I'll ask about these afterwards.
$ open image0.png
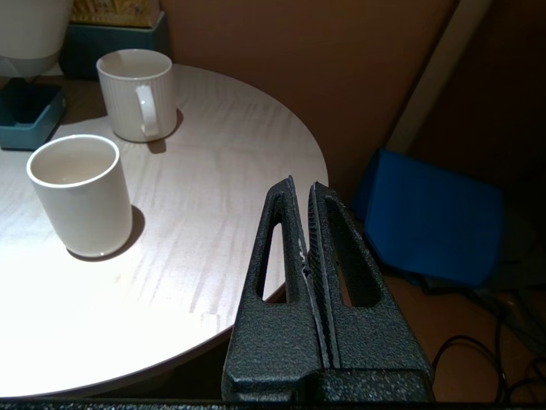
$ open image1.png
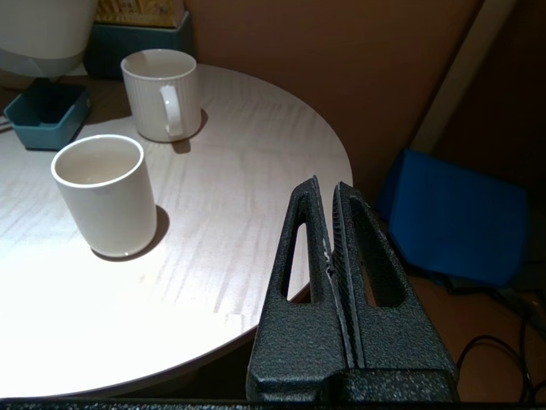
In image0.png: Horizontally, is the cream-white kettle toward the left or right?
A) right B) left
B
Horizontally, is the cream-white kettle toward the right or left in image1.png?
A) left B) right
A
